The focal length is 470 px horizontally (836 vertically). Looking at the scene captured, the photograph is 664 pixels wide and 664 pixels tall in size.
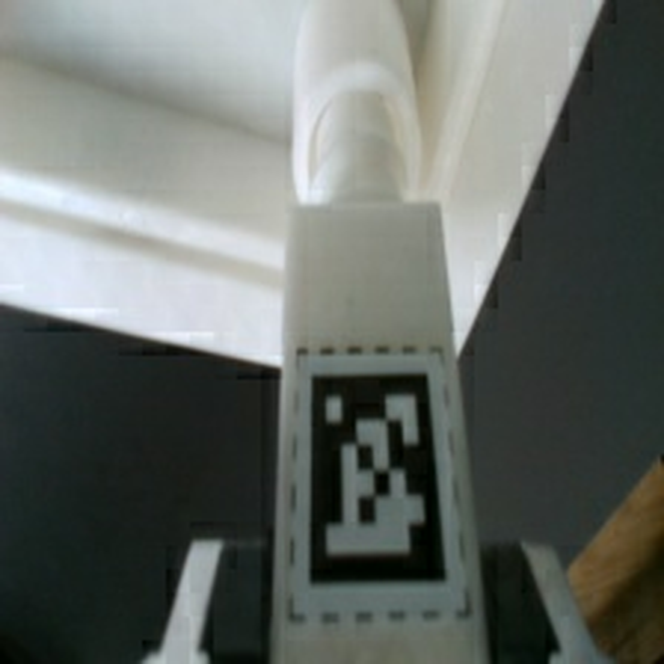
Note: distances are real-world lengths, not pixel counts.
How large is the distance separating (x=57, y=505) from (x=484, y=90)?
0.224 m

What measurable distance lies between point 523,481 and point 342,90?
0.577 ft

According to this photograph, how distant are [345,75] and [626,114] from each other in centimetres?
9.9

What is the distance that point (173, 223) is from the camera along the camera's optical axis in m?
0.127

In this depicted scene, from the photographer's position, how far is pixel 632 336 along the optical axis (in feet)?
0.632

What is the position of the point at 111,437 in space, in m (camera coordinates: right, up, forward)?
(-0.100, -0.028, 0.208)

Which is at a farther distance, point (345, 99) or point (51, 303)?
point (51, 303)

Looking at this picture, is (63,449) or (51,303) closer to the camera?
(51,303)

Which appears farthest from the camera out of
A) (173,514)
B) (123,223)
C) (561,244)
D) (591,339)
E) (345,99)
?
(173,514)

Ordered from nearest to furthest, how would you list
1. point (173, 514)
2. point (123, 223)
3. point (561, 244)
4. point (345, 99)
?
point (345, 99)
point (123, 223)
point (561, 244)
point (173, 514)

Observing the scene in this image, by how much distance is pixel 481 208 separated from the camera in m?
0.127

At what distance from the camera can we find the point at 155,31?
0.426 feet

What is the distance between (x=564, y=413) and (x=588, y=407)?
1.0 cm

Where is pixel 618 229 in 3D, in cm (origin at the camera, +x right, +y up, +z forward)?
(10.1, 2.0, 16.8)

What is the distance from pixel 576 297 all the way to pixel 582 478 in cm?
8.1

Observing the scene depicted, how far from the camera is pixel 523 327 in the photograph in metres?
0.189

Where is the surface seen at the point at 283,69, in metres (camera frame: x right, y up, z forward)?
(-0.016, 0.042, 0.136)

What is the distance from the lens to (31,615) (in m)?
0.281

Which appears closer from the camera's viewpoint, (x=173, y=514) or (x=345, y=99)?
(x=345, y=99)

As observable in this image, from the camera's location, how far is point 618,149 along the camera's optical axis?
154 mm

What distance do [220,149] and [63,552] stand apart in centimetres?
18.6

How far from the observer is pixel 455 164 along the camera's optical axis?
0.121m

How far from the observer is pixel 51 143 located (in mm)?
124
